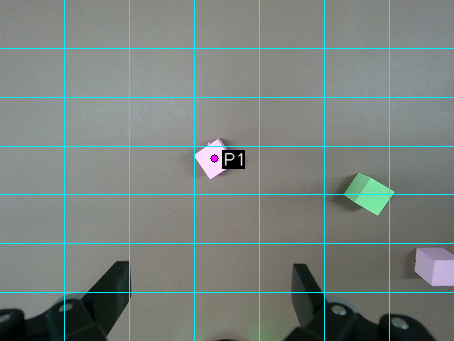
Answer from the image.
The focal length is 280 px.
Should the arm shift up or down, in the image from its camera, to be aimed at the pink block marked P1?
Up
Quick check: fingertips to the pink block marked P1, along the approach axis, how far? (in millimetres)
Around 402mm
